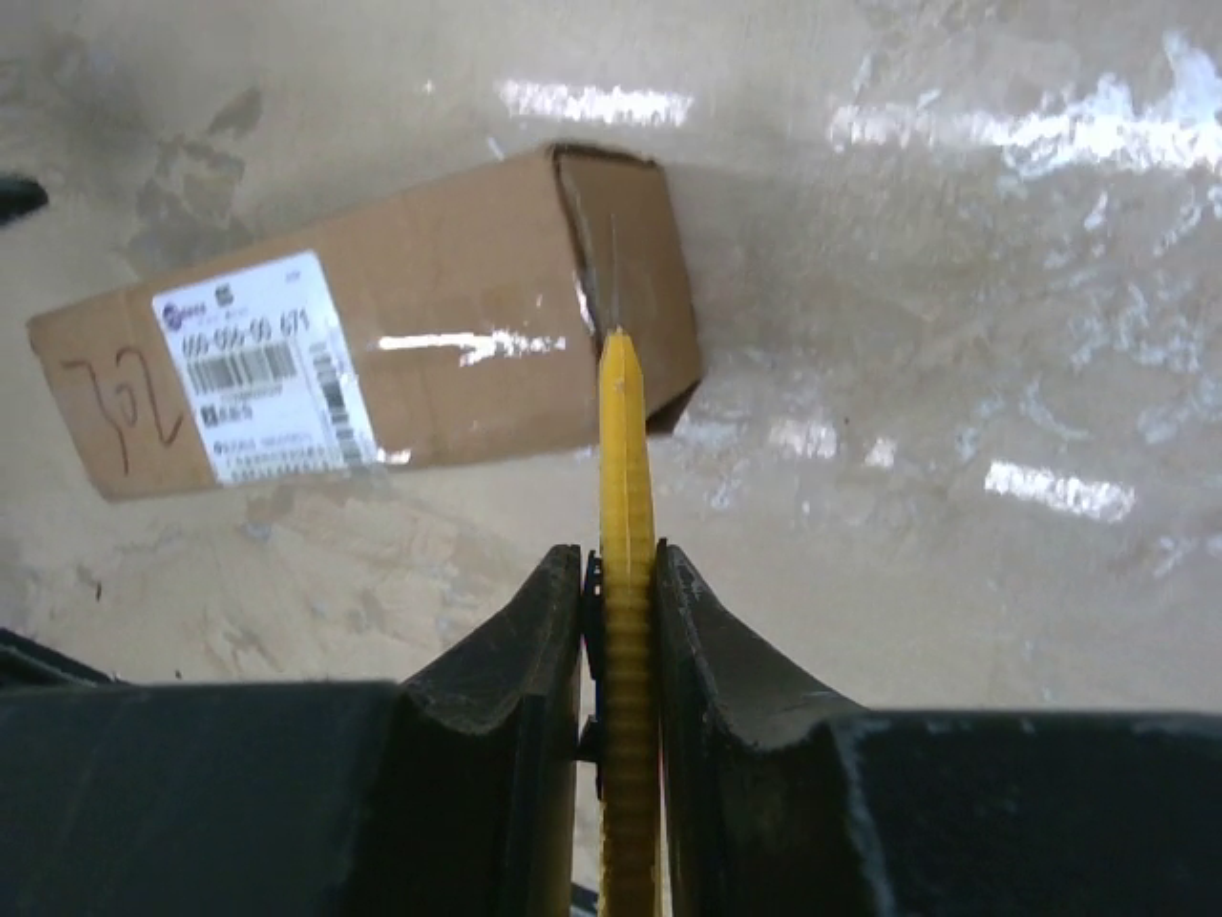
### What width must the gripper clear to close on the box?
7.3 cm

